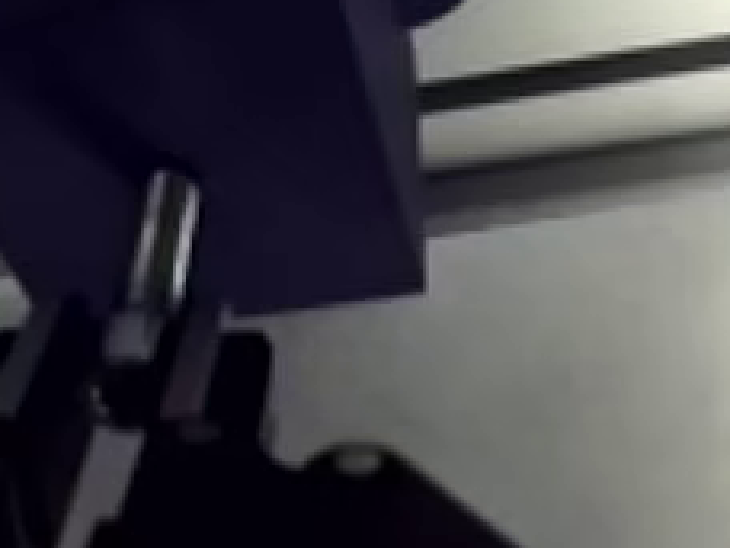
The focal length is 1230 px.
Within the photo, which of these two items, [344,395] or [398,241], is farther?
[344,395]

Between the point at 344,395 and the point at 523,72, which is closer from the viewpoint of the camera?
the point at 523,72

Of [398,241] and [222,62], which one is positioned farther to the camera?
[398,241]

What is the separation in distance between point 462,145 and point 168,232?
11.7 cm

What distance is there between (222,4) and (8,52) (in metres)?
0.04

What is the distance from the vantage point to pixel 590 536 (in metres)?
0.40

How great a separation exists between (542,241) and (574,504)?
0.405ft

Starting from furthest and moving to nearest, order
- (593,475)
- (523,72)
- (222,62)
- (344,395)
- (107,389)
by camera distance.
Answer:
1. (593,475)
2. (344,395)
3. (523,72)
4. (222,62)
5. (107,389)

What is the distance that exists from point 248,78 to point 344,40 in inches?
0.67

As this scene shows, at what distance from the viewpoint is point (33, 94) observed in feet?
0.63

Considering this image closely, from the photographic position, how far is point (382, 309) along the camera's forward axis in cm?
32.1

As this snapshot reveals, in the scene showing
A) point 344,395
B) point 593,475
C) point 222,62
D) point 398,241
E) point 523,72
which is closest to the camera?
point 222,62

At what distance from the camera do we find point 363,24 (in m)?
0.20

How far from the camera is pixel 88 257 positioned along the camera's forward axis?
0.715 ft

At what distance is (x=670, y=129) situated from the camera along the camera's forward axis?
287 mm

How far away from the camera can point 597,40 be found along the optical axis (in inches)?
10.53

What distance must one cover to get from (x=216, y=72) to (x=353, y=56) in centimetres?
2.2

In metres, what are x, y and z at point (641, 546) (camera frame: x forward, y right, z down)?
(0.408, 0.095, 0.094)

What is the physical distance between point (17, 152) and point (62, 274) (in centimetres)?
3.0

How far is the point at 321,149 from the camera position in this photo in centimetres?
20.0

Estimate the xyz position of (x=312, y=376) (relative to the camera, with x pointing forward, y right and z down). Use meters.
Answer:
(0.343, -0.015, 0.029)

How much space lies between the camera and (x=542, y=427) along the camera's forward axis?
1.173ft

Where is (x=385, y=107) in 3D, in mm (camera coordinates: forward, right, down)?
(208, 4, -28)
